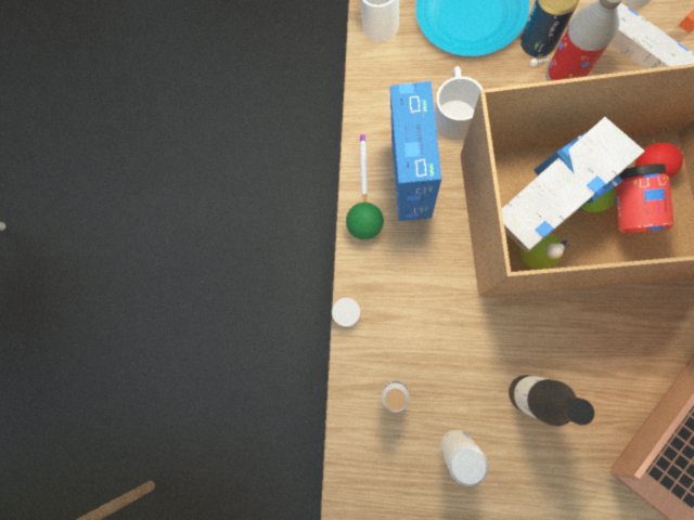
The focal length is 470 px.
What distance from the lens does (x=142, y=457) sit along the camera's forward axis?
1421 mm

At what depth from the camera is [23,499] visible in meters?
1.435

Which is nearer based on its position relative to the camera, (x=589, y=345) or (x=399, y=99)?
(x=399, y=99)

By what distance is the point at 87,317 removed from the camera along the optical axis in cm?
152.6

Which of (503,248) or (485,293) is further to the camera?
(485,293)

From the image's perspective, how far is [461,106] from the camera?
0.869 metres

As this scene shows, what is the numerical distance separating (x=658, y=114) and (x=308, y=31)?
123.4 cm

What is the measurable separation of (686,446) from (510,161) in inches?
20.87

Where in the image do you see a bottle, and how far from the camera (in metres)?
[549, 401], 0.602 metres

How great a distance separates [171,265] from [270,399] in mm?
540

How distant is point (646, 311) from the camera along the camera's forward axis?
0.771 m

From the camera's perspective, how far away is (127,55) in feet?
5.582

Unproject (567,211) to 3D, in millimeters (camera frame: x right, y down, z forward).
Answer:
(314, -69, 666)

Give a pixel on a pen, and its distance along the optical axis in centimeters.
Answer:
[363,167], 86.0 centimeters

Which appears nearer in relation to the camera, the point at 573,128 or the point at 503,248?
the point at 503,248

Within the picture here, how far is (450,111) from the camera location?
87.0cm

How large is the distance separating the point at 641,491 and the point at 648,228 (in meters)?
0.400

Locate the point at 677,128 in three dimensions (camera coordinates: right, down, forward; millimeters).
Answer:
(565, -226, 800)

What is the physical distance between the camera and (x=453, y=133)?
83.8 cm

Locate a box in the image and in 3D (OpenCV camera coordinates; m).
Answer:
[647, 42], at (0.527, -0.381, 0.819)
